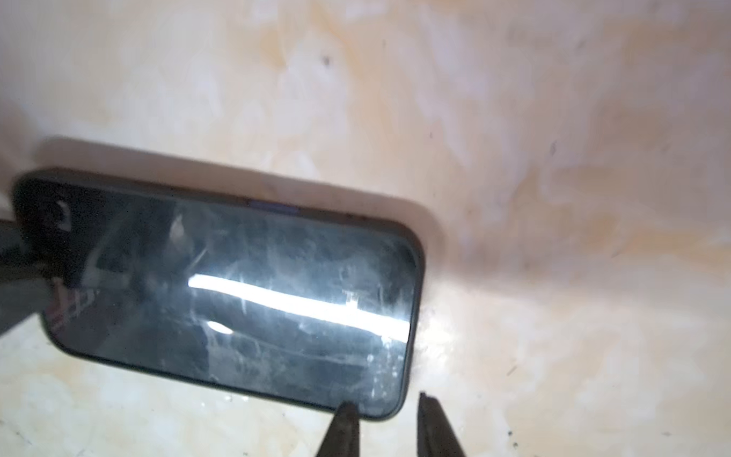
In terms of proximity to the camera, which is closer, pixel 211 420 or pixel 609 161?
pixel 609 161

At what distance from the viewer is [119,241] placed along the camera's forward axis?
0.451 ft

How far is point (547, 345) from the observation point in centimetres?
12.1

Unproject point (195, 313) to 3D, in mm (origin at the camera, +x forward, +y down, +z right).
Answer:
(141, 30, -64)

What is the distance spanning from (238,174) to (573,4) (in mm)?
111

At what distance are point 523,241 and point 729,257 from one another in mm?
59

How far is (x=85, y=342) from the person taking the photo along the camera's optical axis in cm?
15.8

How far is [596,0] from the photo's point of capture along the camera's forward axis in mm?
89

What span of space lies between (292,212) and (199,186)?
37 millimetres

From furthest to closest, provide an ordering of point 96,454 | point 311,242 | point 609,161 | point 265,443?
1. point 96,454
2. point 265,443
3. point 311,242
4. point 609,161

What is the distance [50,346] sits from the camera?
176 millimetres

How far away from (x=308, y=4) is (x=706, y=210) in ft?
0.420

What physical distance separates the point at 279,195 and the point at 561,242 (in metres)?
0.094

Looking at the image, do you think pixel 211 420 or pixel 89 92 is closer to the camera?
pixel 89 92

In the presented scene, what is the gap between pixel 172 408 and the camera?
6.77 inches

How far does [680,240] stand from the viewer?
4.00 inches

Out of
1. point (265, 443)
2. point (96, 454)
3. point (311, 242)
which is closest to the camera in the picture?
point (311, 242)

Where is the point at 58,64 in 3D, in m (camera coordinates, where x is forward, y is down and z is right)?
(0.129, -0.053, -0.104)

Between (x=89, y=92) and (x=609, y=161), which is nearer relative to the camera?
(x=609, y=161)

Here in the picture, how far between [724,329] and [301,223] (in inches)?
5.46

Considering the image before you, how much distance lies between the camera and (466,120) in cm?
10.5

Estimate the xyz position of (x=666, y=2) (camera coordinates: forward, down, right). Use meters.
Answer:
(0.086, -0.054, 0.077)

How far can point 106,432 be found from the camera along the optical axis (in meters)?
0.187
